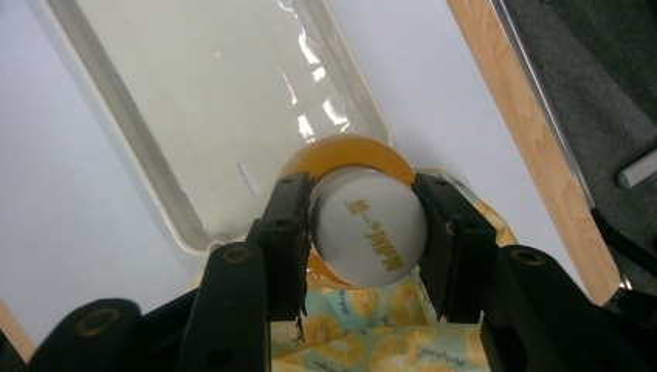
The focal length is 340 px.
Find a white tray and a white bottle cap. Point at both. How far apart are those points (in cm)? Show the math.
White tray: pixel (227, 79), depth: about 30.9 cm
White bottle cap: pixel (368, 220), depth: about 8.6 cm
Difference across the image: about 14.8 cm
Depth difference = 30.9 - 8.6 = 22.3 cm
Total distance = sqrt(difference across the image^2 + depth difference^2) = sqrt(14.8^2 + 22.3^2) = 26.8 cm
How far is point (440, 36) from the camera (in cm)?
36.5
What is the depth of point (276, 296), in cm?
7.8
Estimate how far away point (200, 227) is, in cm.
30.3
